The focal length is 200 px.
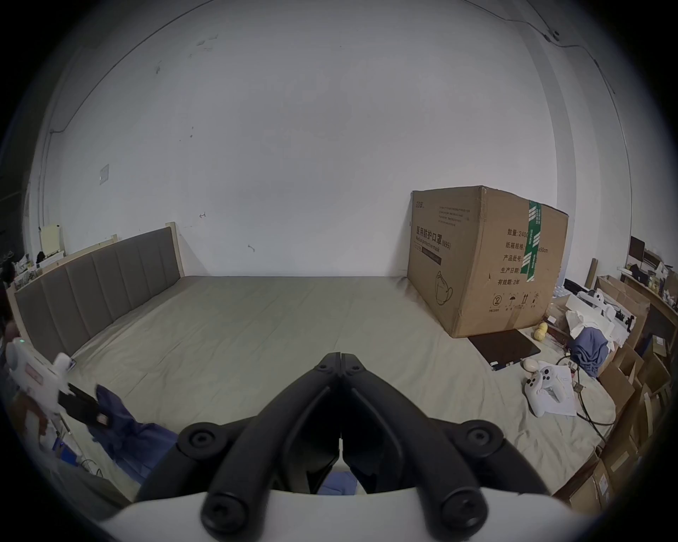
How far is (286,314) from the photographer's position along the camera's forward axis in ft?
2.454

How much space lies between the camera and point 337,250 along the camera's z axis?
1119 mm

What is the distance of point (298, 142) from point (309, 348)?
3.259 ft

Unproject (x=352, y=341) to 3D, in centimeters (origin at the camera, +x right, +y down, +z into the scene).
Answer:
(4.3, 21.7, 59.9)

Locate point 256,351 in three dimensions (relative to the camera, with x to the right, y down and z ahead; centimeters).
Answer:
(-24.5, 23.8, 53.8)

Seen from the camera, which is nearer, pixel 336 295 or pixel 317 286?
pixel 336 295

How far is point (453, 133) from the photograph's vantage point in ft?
2.829

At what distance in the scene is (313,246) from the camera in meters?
1.112

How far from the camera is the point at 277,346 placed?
0.566m

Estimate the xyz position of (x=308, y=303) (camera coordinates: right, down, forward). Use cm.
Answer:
(-12.5, 13.6, 83.0)

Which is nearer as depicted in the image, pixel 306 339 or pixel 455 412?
pixel 455 412

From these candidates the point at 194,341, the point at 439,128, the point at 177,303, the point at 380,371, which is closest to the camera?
the point at 380,371

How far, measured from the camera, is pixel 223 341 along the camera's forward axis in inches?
22.11

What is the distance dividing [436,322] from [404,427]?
2.436ft

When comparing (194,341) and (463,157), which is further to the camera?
(463,157)

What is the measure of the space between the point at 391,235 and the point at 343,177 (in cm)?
41.3

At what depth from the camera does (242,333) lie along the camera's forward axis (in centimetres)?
61.3

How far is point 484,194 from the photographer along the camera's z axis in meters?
0.436

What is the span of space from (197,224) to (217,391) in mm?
1086

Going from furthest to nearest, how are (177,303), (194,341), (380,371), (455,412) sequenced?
(177,303) > (194,341) > (380,371) > (455,412)

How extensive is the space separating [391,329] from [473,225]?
1.398 feet

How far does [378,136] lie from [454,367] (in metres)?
1.089

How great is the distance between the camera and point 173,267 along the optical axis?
3.416ft
